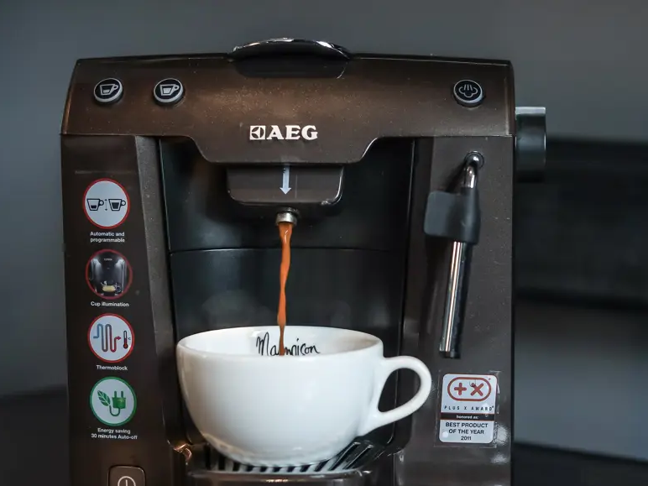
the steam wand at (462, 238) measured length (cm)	10
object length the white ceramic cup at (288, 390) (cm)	12
